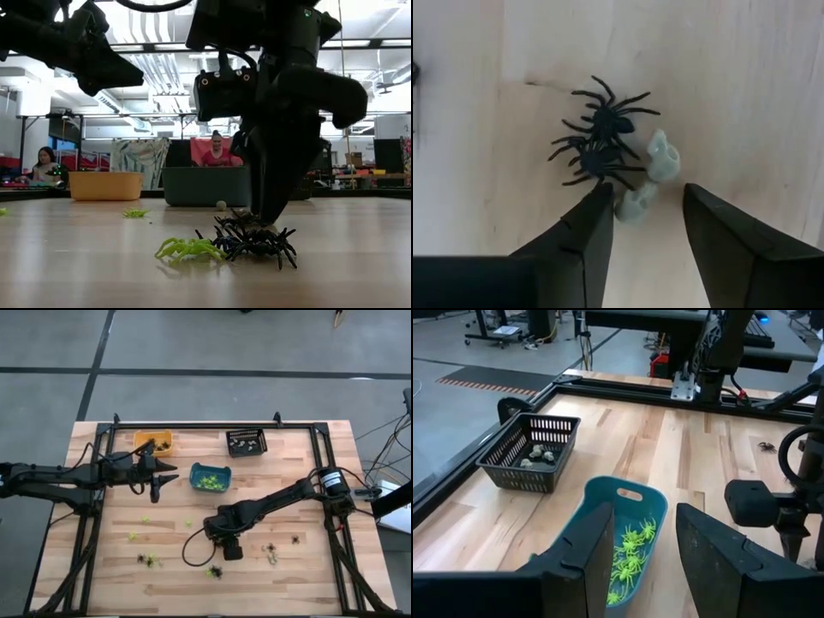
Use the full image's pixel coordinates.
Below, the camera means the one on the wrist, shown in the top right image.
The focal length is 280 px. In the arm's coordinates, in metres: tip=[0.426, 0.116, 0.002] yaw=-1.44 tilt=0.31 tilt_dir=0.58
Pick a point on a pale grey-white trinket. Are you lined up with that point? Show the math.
Pale grey-white trinket: at (636, 204)
Where the gripper would land: (656, 199)
Error right in the picture ≈ -0.007 m
Error up in the picture ≈ -0.001 m
Picture right, in the arm's axes = (cos(yaw), sin(yaw)) = (cos(-1.44), sin(-1.44)) = (0.130, -0.991)
Picture up, in the arm's axes = (-sin(yaw), cos(yaw)) = (0.991, 0.130)
Move = error right · picture right + error up · picture up = -0.007 · (0.130, -0.991) + (-0.001) · (0.991, 0.130) = (-0.002, 0.007) m
New position = tip + move = (0.426, 0.116) + (-0.002, 0.007) = (0.424, 0.123) m
Length of the move = √((-0.002)² + 0.007²) = 0.007 m
Lined up (within 0.02 m)? 0.007 < 0.02, so yes
